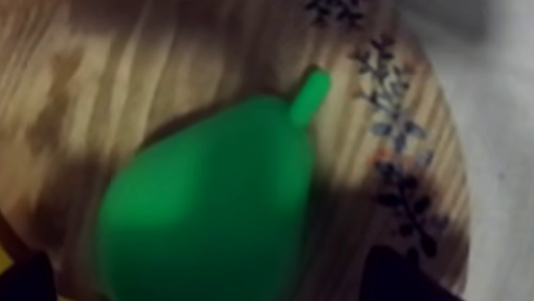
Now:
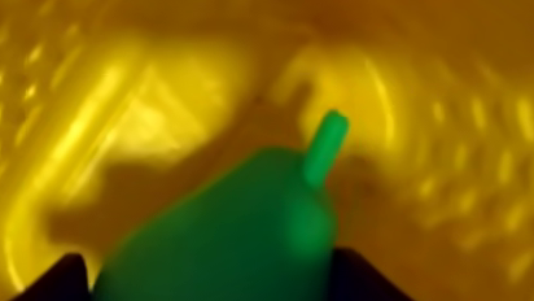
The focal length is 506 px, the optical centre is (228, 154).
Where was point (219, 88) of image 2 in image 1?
out of view
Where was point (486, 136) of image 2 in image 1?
out of view
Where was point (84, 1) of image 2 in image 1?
out of view
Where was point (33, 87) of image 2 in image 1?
out of view
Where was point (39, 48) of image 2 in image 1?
out of view
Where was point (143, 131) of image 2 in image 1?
out of view
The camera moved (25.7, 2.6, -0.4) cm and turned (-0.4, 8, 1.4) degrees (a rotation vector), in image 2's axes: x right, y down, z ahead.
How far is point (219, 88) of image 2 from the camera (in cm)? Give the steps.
Match in image 1: out of view, so can't triangulate
Estimated depth ~ 19.8 cm
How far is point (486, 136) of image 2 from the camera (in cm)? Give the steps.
Match in image 1: out of view, so can't triangulate
Estimated depth ~ 15.7 cm
